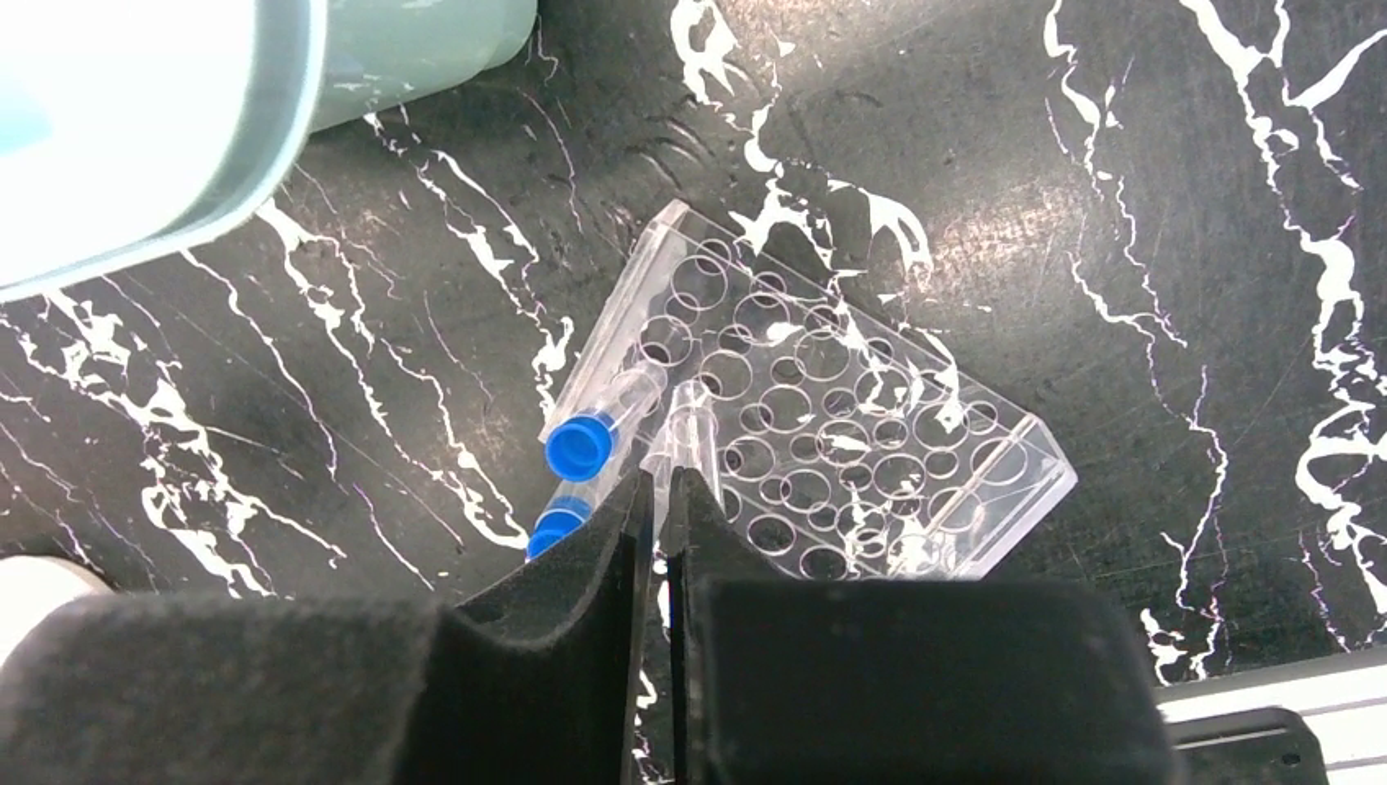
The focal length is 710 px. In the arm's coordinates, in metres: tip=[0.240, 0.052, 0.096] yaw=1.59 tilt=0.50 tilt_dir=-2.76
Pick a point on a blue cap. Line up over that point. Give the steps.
Blue cap: pixel (579, 442)
Where the gripper would land: (716, 351)
Offset right in the picture ≈ -0.019 m
Offset up in the picture ≈ 0.004 m
Picture right, in the arm's axes = (cos(yaw), sin(yaw)) = (cos(1.59), sin(1.59)) = (-0.019, 1.000)
Picture up, in the arm's axes = (-sin(yaw), cos(yaw)) = (-1.000, -0.019)
Move = offset right × picture right + offset up × picture up = -0.019 × (-0.019, 1.000) + 0.004 × (-1.000, -0.019) = (-0.004, -0.019) m
Target = tip + move = (0.240, 0.052) + (-0.004, -0.019) = (0.236, 0.033) m
Distance to move = √((-0.004)² + (-0.019)²) = 0.019 m
Lined up before moving (within 0.02 m)? 0.019 < 0.02, so yes
